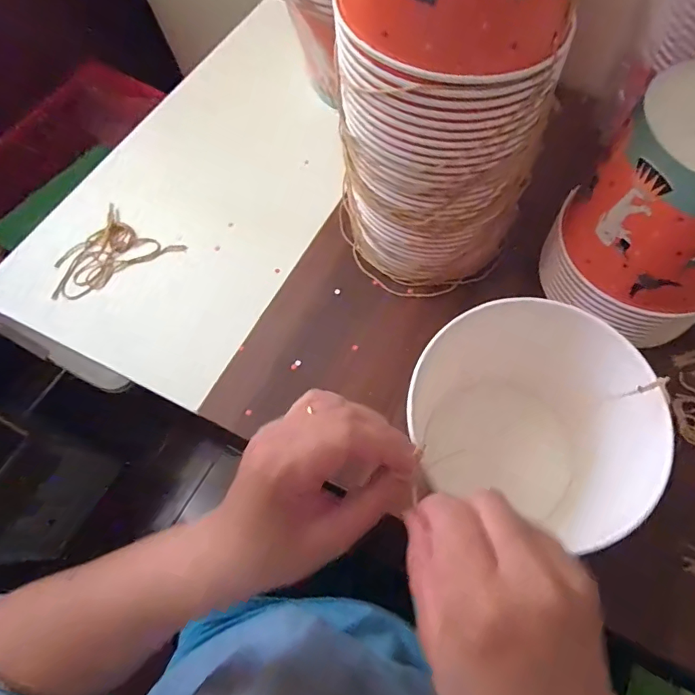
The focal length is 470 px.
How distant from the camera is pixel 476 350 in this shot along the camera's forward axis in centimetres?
34.7

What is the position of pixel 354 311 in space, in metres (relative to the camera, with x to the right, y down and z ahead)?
(0.011, -0.040, 0.482)

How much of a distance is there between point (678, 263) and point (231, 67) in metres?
0.601

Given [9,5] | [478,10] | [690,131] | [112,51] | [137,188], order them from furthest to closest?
1. [112,51]
2. [9,5]
3. [137,188]
4. [690,131]
5. [478,10]

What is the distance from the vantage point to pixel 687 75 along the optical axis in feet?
0.996

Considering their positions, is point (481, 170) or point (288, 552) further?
point (481, 170)

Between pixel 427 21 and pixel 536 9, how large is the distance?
63 mm

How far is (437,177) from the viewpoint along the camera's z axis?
0.348 meters

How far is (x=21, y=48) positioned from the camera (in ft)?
3.178

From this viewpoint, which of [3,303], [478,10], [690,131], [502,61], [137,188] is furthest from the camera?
[137,188]

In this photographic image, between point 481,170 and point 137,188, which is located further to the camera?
point 137,188

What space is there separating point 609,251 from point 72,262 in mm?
532

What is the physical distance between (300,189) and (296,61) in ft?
0.575

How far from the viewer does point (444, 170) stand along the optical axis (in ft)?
1.114

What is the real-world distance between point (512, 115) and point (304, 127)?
1.508ft

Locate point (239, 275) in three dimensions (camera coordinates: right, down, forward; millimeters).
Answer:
(-125, -90, 581)

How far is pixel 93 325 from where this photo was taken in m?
0.515

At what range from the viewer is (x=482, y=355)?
1.138 feet

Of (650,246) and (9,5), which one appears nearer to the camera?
(650,246)

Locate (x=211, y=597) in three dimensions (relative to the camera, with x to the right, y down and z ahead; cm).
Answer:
(-6.9, 13.0, 26.1)

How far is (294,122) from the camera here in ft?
2.246

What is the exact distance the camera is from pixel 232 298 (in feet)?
1.926

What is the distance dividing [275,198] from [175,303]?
0.244 metres
